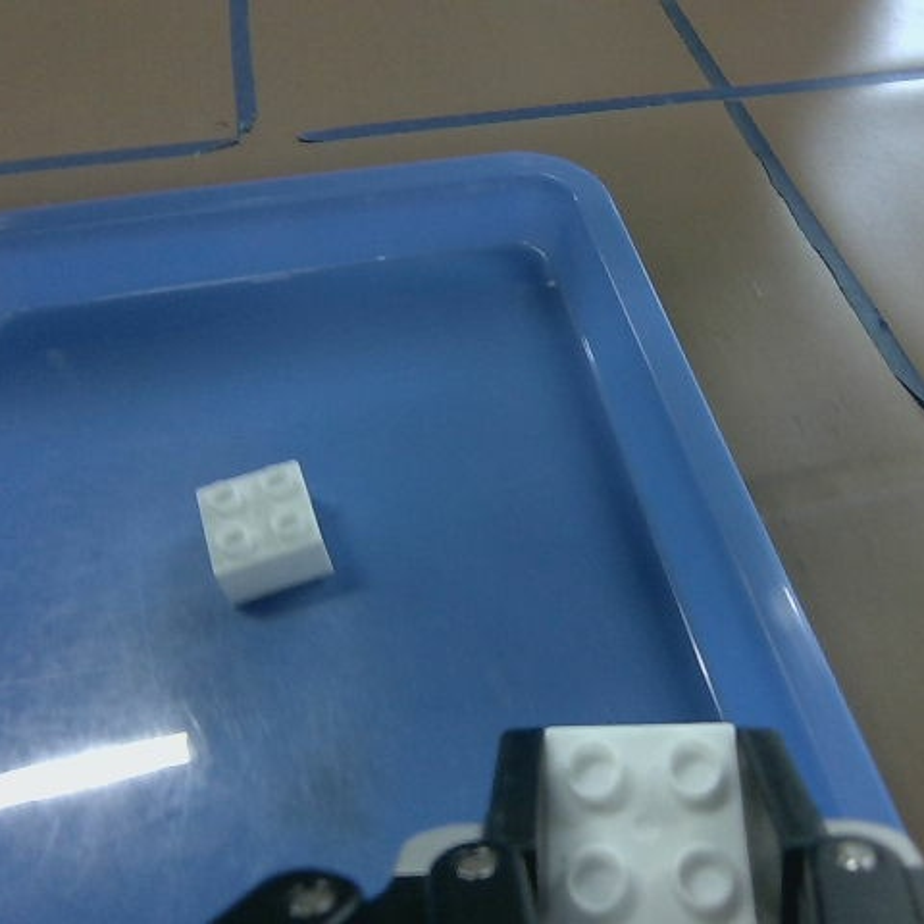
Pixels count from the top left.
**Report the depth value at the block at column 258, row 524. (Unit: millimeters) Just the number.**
269

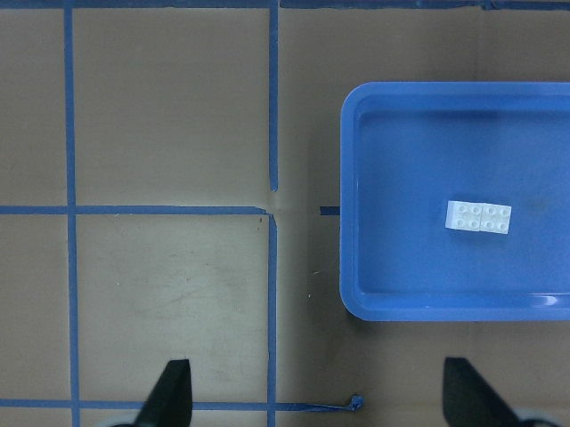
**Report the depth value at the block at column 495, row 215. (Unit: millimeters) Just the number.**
469

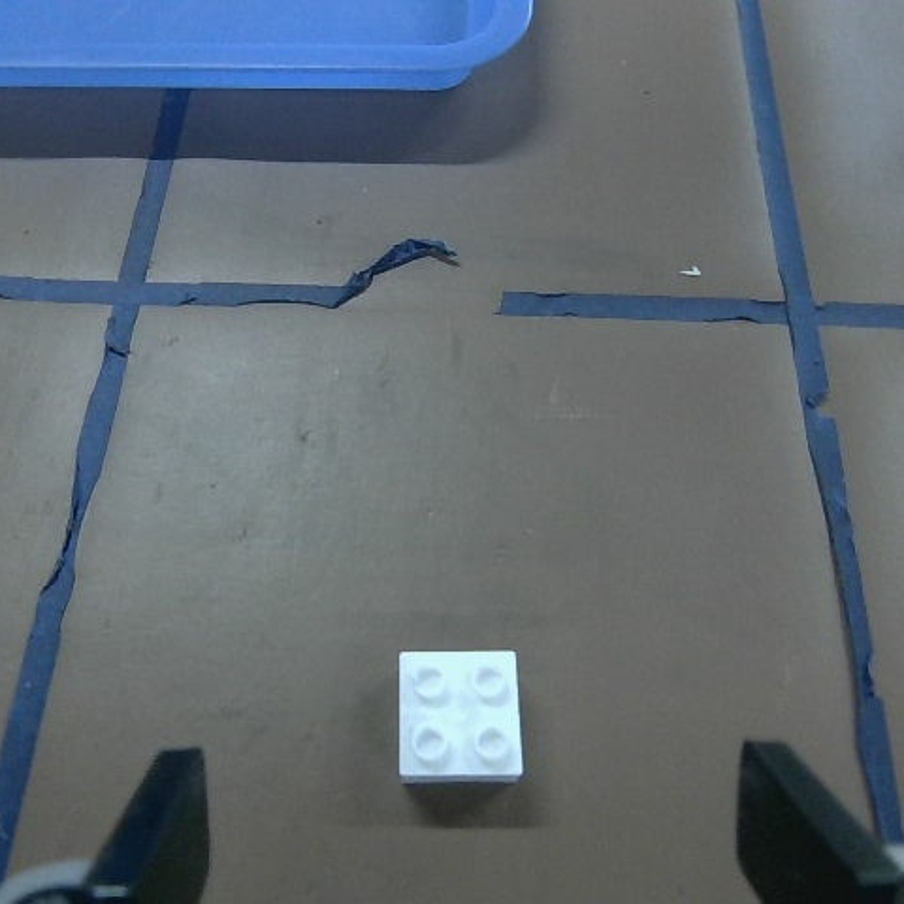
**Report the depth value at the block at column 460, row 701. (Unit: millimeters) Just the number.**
229

